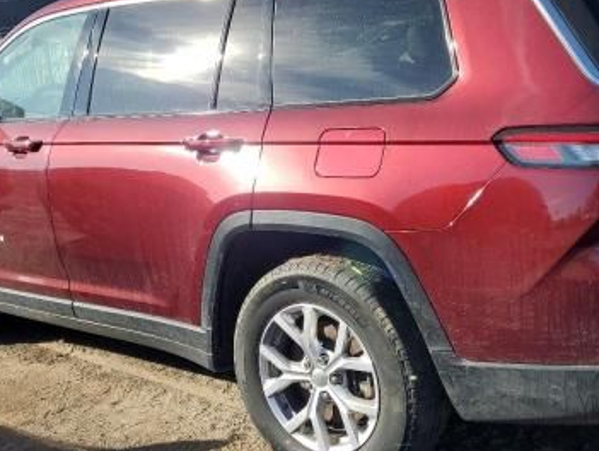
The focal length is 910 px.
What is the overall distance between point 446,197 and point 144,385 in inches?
85.3

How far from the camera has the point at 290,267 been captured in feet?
10.7

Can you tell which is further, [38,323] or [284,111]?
[38,323]

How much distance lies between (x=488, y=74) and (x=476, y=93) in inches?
2.7

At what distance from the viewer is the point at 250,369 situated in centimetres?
346

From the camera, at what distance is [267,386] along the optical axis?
3.42 m

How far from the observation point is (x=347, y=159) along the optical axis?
9.96 feet

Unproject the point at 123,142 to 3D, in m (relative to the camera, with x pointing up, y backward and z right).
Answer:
(0.35, -3.78, -0.73)

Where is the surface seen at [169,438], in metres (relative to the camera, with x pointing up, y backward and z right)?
(-0.88, -3.82, -0.54)

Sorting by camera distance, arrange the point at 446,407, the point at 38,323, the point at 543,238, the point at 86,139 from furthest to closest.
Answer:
the point at 38,323 > the point at 86,139 > the point at 446,407 > the point at 543,238

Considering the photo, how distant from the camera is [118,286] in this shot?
154 inches

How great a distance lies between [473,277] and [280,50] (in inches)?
46.1

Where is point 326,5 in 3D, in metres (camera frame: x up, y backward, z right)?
(0.80, -3.28, 0.10)

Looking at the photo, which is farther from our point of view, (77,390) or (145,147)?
(77,390)

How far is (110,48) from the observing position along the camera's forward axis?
403 centimetres

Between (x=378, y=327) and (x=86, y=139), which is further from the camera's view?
(x=86, y=139)

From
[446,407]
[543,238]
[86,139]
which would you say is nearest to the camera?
[543,238]

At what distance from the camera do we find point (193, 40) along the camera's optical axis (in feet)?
12.1

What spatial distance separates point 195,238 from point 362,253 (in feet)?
2.36

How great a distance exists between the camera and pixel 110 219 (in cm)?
383

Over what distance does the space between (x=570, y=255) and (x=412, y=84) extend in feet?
2.56

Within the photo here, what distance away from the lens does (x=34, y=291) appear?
437 centimetres

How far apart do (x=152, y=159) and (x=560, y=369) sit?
178cm
